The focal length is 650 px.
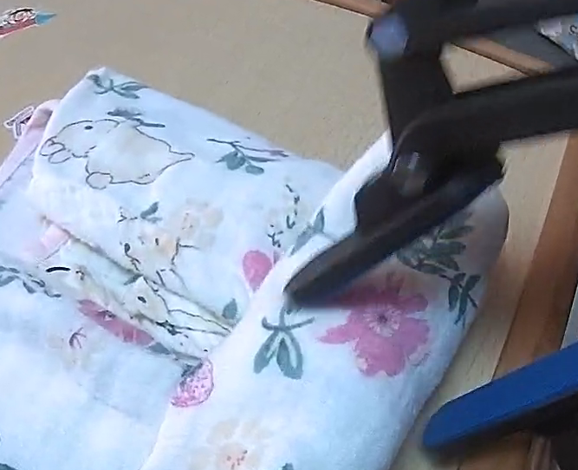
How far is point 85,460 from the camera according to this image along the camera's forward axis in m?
0.142

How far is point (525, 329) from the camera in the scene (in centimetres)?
17.6

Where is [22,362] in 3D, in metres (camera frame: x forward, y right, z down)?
(0.156, -0.070, 0.031)

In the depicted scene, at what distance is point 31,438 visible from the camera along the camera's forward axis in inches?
5.67

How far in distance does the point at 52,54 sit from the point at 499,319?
0.689 feet

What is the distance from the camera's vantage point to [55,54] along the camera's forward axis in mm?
262

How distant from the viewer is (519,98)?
0.097 metres

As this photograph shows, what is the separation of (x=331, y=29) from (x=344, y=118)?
0.066m

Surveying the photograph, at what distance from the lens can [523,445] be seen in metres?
0.149

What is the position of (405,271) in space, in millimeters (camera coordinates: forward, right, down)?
(156, 28, 9)

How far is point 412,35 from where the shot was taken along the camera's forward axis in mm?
107

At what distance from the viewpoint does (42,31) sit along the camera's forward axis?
27.6 cm

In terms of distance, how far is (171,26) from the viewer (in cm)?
27.6

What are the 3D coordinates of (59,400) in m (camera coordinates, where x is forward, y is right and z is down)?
(0.151, -0.058, 0.040)
